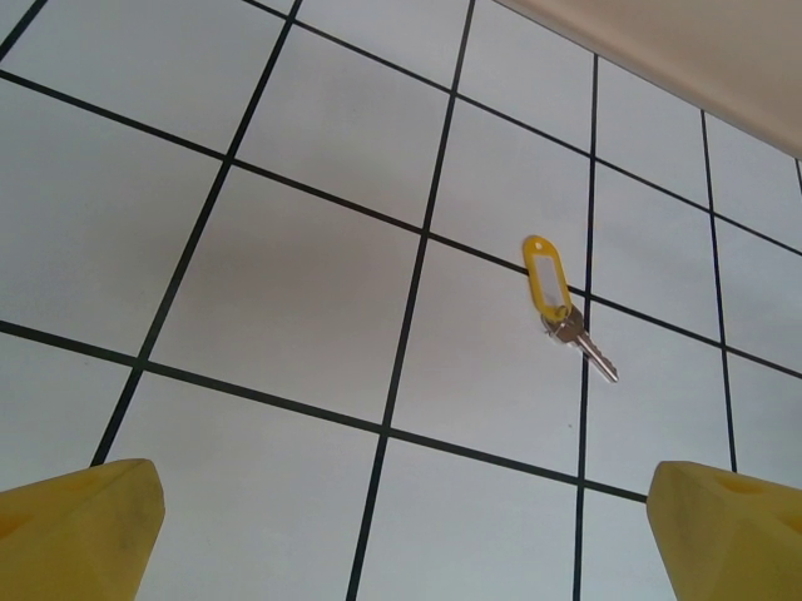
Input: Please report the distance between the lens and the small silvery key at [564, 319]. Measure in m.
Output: 0.247
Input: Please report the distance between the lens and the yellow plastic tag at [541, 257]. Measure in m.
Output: 0.271
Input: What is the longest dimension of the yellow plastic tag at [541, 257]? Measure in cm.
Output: 5.0
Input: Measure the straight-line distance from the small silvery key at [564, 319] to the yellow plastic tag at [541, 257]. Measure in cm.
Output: 4.2
